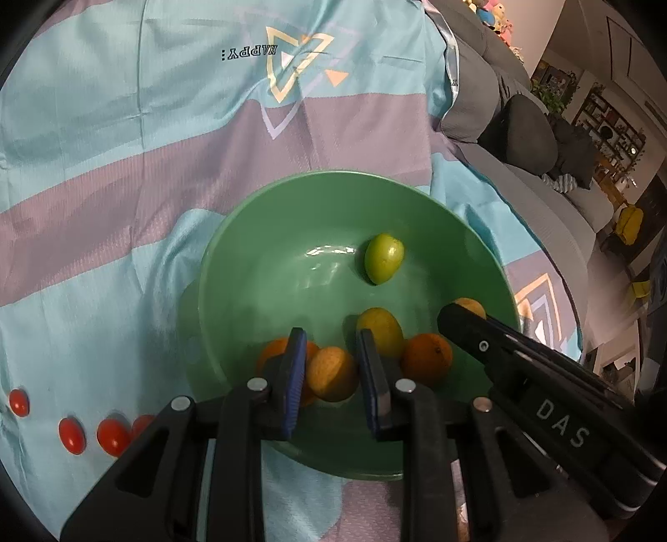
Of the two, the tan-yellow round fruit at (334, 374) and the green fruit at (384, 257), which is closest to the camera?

The tan-yellow round fruit

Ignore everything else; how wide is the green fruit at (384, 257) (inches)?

1.3 in

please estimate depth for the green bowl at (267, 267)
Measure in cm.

19.4 cm

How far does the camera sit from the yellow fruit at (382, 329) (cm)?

17.4 cm

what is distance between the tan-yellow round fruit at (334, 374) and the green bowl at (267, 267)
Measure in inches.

4.6 in

